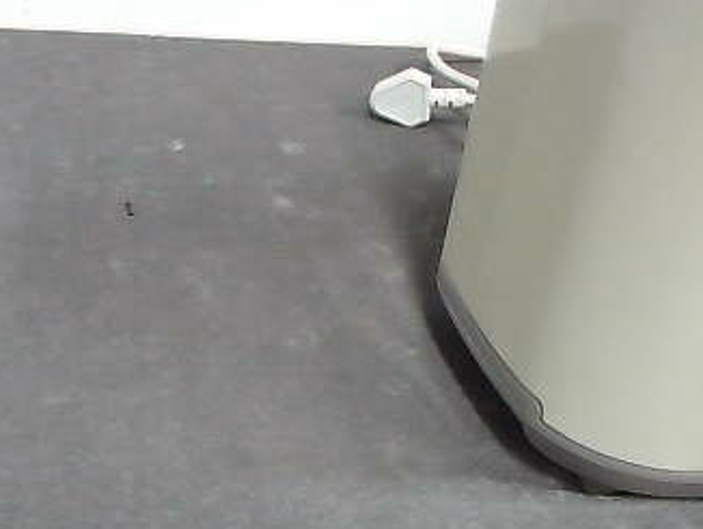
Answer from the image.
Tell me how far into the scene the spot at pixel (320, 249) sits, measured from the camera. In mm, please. Close to 462 mm.
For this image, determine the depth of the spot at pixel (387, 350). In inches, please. Around 15.5 in.
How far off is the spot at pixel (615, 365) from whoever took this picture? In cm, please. 29.8 cm or so.
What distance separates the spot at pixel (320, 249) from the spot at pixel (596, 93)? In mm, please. Just about 198 mm.
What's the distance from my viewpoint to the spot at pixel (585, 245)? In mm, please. Estimated at 296 mm.
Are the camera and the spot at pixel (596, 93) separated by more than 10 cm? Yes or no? Yes.
